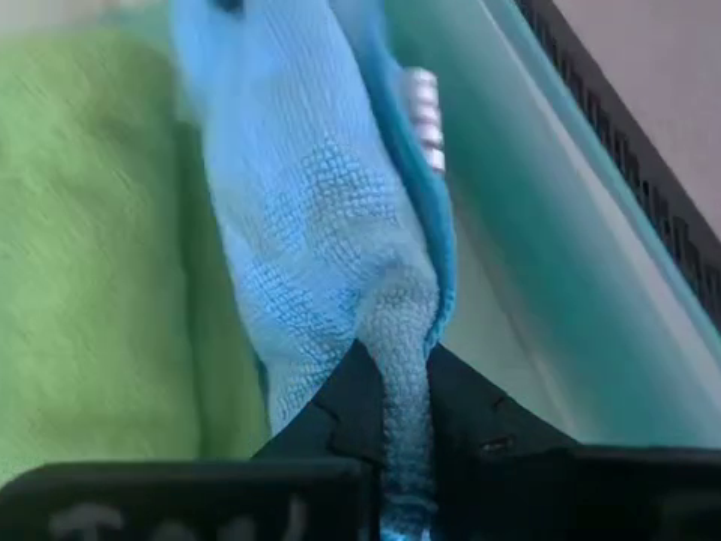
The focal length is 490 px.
I need to know which of point [84, 454] and point [346, 26] is farther from the camera. Return JSON.

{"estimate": "point [346, 26]"}

Is point [239, 411] more in the foreground than the blue towel @ [323, 211]? Return JSON.

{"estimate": false}

